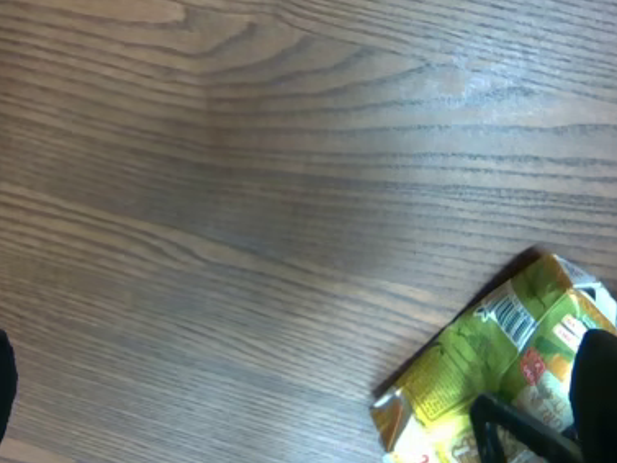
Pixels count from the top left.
[request] How far should the hand move laterally to line up with the green packet? Round it.
[reply] Close to 11cm right.
[request] What's the approach distance from the fingertips to the green packet? Round it.
[reply] Roughly 12cm ahead of the tips.
